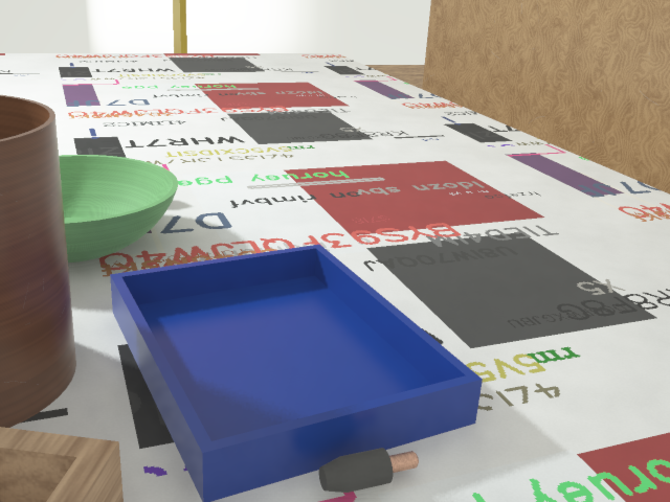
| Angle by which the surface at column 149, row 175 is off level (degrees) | 67 |
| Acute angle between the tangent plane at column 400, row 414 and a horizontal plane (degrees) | 90 |
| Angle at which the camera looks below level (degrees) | 23 |
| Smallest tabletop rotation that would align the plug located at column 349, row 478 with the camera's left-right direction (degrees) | 21 |
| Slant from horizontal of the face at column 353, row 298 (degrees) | 90 |
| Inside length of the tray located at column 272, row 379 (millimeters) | 124 |
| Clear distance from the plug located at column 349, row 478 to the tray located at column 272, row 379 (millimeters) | 5 |
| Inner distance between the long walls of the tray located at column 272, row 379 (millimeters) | 95 |
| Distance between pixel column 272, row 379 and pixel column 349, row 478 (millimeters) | 66 |
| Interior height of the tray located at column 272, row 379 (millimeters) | 15 |
